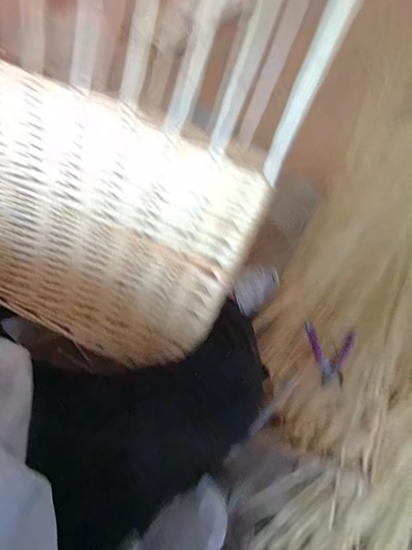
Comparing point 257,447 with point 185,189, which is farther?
point 257,447

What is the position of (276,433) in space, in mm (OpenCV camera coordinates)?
(154, 346, 656)

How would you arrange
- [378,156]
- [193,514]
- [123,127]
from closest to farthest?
1. [123,127]
2. [193,514]
3. [378,156]

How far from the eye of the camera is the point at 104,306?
0.414 m

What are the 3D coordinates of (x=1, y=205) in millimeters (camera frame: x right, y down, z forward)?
(-269, -92, 395)

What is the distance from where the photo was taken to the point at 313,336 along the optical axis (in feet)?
2.323

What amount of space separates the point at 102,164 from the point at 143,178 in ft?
0.163

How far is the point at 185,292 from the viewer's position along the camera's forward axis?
367 millimetres

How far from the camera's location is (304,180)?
38.36 inches

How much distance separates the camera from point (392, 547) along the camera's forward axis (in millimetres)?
563

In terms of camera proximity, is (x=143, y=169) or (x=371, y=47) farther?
(x=371, y=47)

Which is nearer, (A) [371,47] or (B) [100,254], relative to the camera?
(B) [100,254]

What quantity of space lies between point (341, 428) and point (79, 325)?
1.867 ft

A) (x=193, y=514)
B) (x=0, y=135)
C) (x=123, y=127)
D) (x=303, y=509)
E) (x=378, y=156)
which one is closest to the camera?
(x=123, y=127)

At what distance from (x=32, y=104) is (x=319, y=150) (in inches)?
36.47

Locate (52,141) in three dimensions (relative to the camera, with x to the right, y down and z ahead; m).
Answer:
(-0.173, -0.150, 0.338)

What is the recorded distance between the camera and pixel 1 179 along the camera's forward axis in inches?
14.98

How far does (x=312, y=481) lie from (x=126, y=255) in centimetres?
59.8

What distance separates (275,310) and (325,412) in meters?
0.246

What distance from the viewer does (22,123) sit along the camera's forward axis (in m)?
0.333

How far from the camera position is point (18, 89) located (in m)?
0.319

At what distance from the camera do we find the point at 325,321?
732 mm

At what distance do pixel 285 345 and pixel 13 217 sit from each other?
1.946 feet
